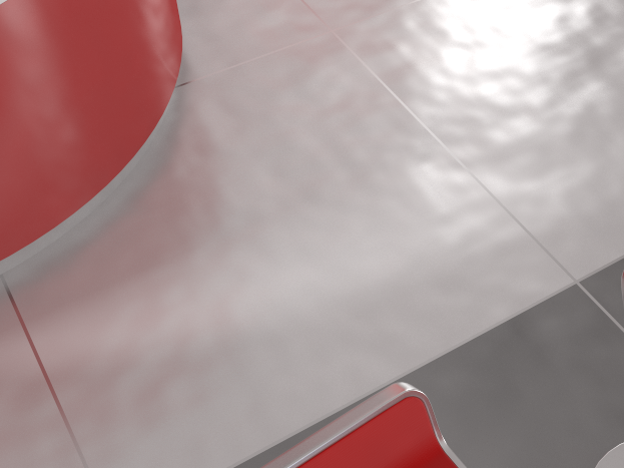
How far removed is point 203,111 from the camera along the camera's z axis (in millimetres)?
3280

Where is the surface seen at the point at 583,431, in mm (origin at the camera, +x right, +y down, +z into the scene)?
(734, 534, 2360)

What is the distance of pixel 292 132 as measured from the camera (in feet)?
10.5

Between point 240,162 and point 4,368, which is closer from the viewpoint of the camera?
point 4,368

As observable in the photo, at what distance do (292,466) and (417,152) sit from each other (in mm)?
1850

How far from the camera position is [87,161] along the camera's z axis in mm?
2785

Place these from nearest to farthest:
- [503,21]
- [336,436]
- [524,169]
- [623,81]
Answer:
1. [336,436]
2. [524,169]
3. [623,81]
4. [503,21]

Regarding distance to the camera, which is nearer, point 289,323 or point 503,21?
point 289,323

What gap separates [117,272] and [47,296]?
215mm

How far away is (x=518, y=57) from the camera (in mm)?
3429

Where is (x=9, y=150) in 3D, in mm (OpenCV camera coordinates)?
(-833, -230, 2518)

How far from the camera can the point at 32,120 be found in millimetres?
2526

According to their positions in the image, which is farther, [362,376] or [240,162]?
[240,162]

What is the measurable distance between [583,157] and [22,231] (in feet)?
6.10

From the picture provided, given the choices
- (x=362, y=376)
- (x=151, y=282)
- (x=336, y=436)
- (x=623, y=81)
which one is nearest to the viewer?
(x=336, y=436)

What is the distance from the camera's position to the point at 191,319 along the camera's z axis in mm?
2666

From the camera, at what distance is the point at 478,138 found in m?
3.13

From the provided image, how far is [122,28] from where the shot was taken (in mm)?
2727

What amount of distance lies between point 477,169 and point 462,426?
1.00m

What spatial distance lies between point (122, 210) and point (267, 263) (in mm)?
539

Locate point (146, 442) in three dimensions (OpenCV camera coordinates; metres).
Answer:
(-0.44, 0.56, 2.41)

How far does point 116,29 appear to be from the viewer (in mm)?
2694

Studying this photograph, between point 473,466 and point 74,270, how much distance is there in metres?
1.35
